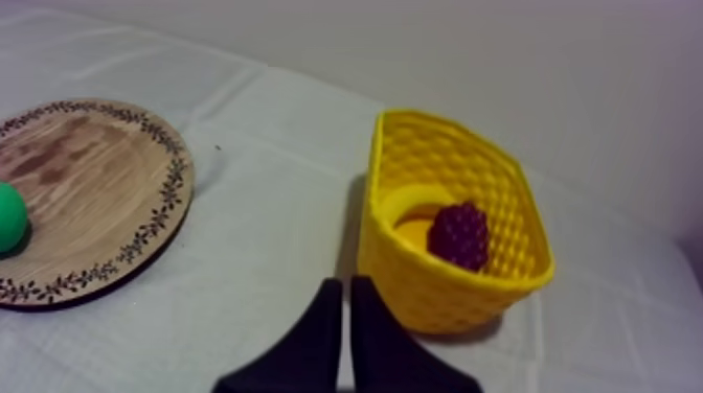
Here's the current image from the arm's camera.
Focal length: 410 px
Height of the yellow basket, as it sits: 10.6 centimetres
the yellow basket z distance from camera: 46.1 centimetres
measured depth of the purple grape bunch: 39.8 centimetres
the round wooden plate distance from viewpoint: 34.7 centimetres
